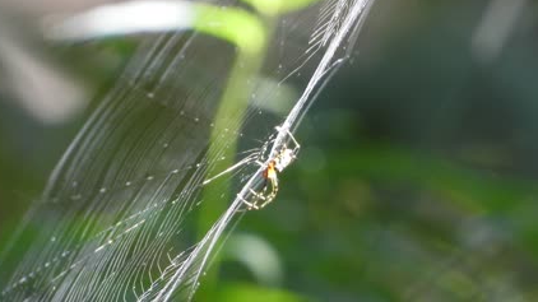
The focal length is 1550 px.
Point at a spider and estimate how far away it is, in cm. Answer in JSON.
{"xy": [272, 175], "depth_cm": 27.6}
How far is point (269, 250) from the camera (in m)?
0.348
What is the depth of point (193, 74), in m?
0.346
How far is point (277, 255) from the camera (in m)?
0.349
